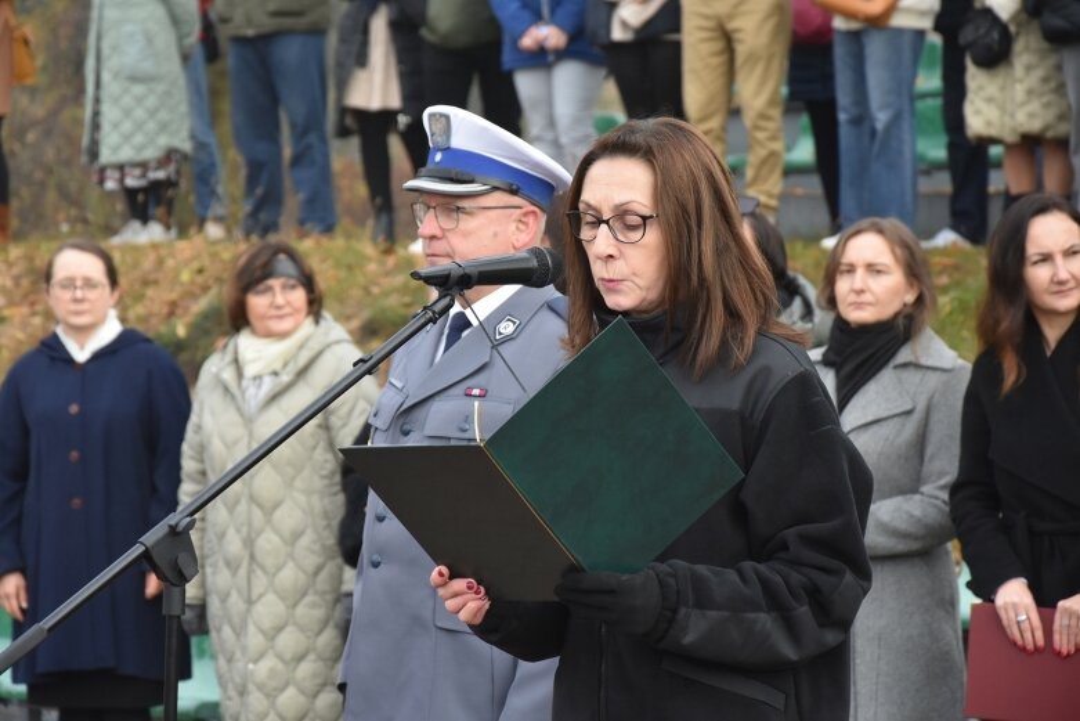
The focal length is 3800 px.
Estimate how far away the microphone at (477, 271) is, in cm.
686.2
